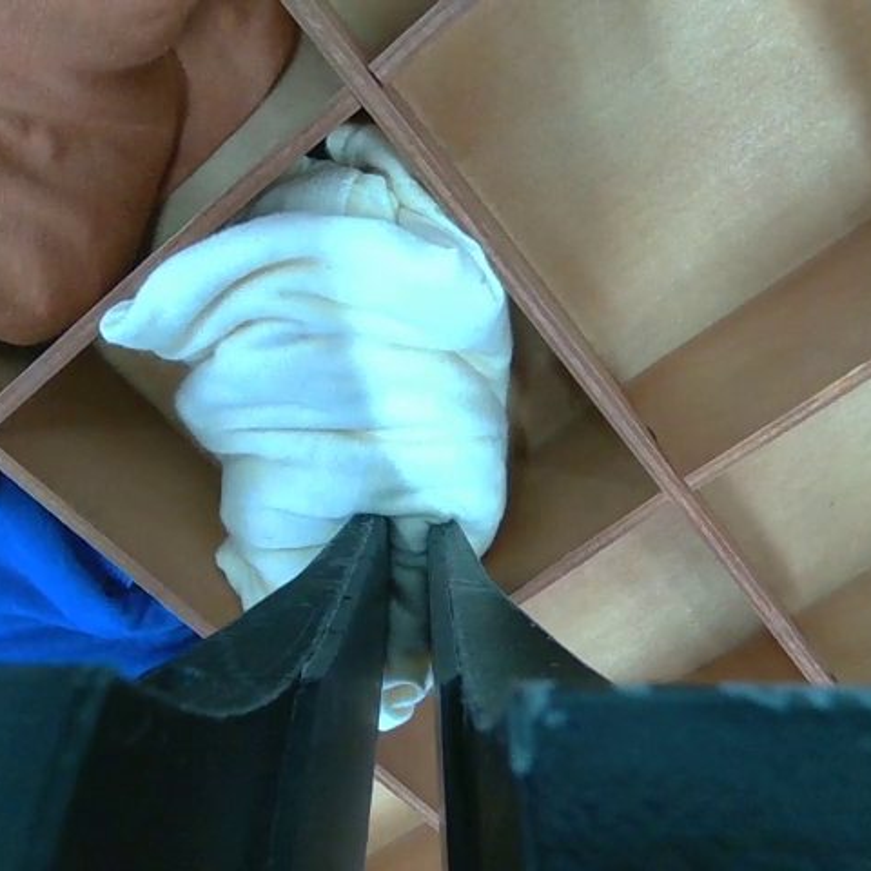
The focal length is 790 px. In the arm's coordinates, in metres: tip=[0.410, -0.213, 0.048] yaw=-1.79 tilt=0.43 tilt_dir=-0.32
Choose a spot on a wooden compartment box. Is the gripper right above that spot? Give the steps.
Wooden compartment box: pixel (831, 209)
Going straight down, the gripper lands at: (407, 445)
Offset right in the picture: about 0.089 m
Offset up in the picture: about 0.054 m
Picture right, in the arm's axes = (cos(yaw), sin(yaw)) = (cos(-1.79), sin(-1.79)) = (-0.217, -0.976)
Picture up, in the arm's axes = (-sin(yaw), cos(yaw)) = (0.976, -0.217)
Move = offset right * picture right + offset up * picture up = 0.089 * (-0.217, -0.976) + 0.054 * (0.976, -0.217) = (0.033, -0.099) m
Goal = tip + move = (0.410, -0.213) + (0.033, -0.099) = (0.443, -0.312) m
Length of the move = sqrt(0.033^2 + (-0.099)^2) = 0.104 m
Lined up (within 0.02 m)? 0.104 >= 0.02, so no
